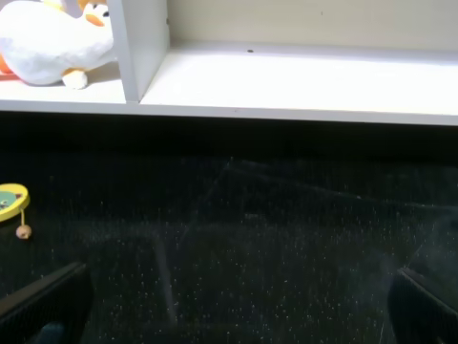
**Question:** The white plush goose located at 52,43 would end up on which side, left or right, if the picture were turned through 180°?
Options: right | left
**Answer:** right

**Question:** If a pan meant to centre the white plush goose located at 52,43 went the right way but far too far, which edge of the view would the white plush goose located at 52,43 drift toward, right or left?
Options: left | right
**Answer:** right

